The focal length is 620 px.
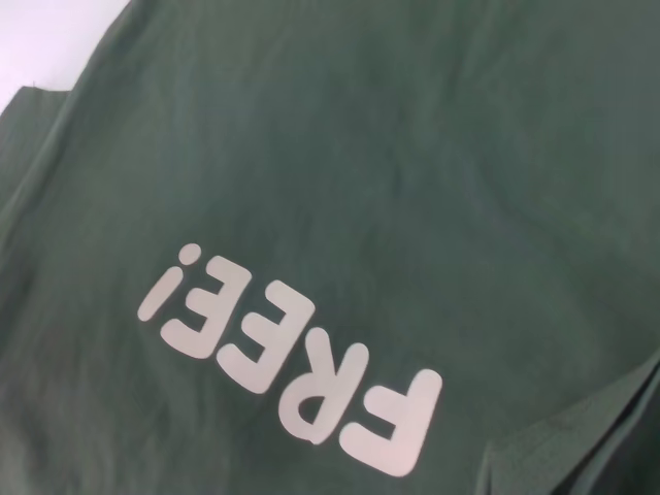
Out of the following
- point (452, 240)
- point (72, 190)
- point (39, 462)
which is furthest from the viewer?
point (72, 190)

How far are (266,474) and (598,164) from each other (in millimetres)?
207

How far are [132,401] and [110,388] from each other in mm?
18

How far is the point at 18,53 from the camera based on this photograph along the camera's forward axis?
52.6cm

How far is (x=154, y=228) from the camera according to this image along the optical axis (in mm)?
378

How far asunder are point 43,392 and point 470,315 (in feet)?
0.808

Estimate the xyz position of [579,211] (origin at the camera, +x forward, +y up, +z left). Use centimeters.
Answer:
(28.0, 1.7, -10.8)

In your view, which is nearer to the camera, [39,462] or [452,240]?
[452,240]

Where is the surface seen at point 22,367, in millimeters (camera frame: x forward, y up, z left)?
(374, -70, 186)

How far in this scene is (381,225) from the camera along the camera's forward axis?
1.045ft

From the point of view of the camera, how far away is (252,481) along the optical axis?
0.290m

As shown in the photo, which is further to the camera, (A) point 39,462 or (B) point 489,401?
(A) point 39,462

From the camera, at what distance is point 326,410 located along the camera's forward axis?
29.0cm

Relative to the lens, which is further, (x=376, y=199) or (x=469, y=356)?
(x=376, y=199)

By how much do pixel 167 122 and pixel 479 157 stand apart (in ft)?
0.691

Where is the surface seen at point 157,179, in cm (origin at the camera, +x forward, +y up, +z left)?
(39.3, 4.4, 11.2)

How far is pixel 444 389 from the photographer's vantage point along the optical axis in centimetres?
27.2

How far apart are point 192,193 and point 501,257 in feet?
0.626

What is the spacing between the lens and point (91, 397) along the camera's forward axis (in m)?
0.346

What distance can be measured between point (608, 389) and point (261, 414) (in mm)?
155

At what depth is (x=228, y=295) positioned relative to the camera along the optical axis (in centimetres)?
33.9

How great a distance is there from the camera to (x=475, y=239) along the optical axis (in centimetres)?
29.5

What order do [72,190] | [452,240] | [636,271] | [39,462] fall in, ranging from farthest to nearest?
[72,190], [39,462], [452,240], [636,271]
